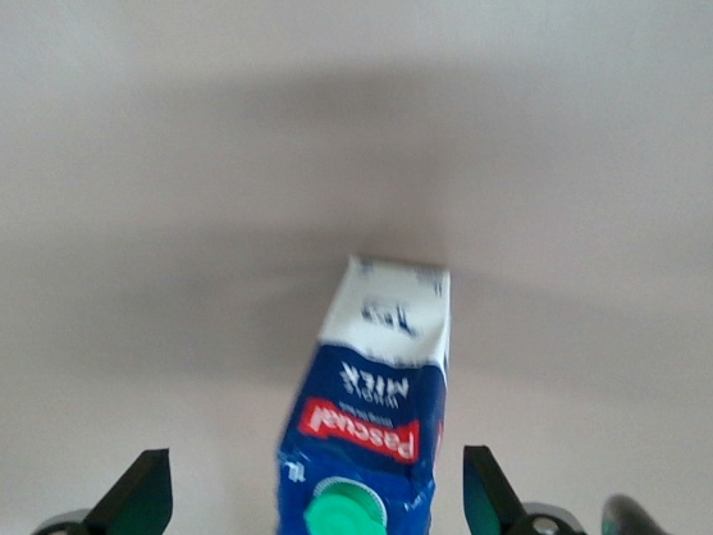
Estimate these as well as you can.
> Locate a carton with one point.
<366, 452>
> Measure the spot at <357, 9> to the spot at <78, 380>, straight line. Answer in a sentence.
That's roughly 42.1 centimeters.
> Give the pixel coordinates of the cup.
I can't tell, because I don't see any cup.
